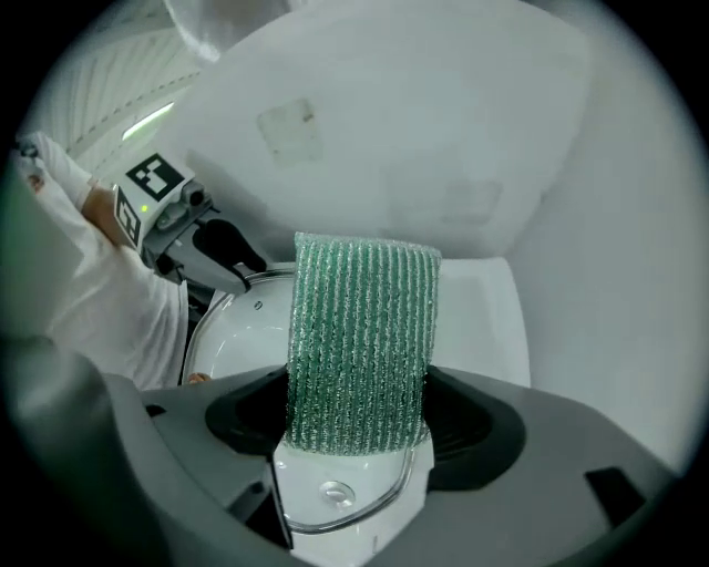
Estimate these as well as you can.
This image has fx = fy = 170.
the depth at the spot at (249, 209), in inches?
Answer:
Approx. 8 in
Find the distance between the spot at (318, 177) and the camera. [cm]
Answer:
Approx. 16 cm
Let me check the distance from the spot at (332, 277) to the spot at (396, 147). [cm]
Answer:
Approx. 13 cm
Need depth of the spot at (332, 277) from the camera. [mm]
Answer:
Approx. 85 mm
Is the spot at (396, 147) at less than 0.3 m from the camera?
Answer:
Yes
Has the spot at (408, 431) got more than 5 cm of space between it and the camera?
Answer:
Yes
